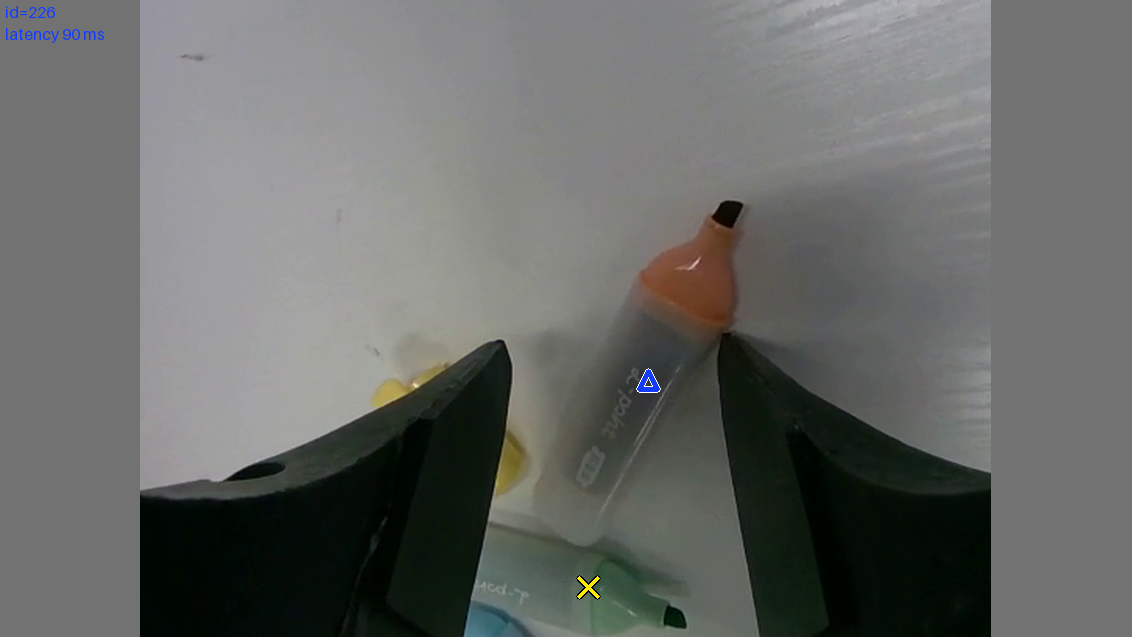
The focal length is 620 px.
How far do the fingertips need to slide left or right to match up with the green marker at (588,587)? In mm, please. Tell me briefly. 8 millimeters left, more or less.
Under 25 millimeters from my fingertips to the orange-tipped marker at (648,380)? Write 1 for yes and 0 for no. 1
